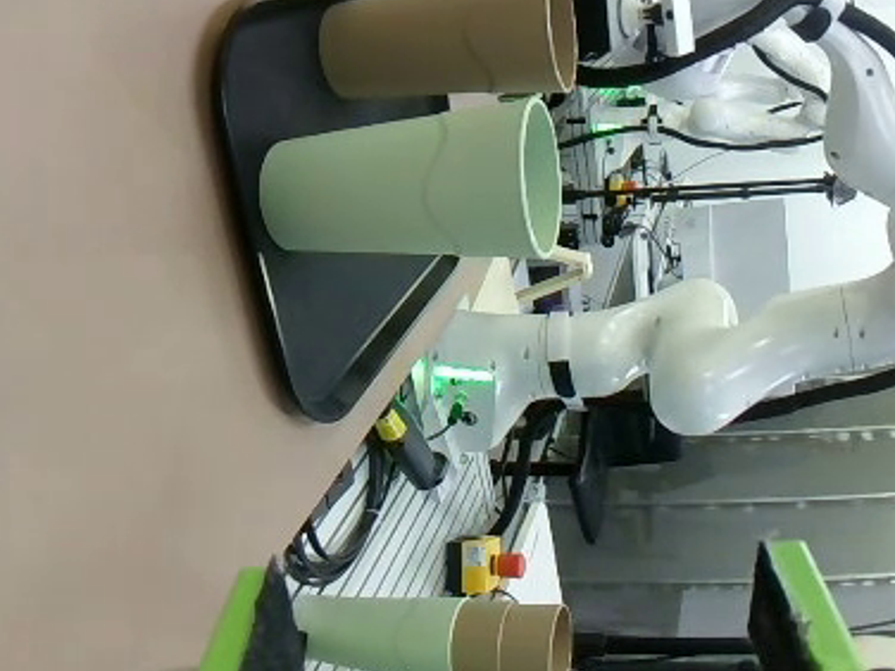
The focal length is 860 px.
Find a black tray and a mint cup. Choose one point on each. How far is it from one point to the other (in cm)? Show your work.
Black tray: at (339, 310), depth ≈ 59.8 cm
Mint cup: at (465, 184), depth ≈ 41.7 cm
Offset in the image plane ≈ 12.4 cm
Depth offset = 59.8 − 41.7 = 18.1 cm
Straight-line distance = √(offset in the image plane² + depth offset²) = √(12.4² + 18.1²) = 21.9 cm
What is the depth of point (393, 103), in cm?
62.5
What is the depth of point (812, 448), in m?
4.298
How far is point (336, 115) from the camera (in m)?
0.560
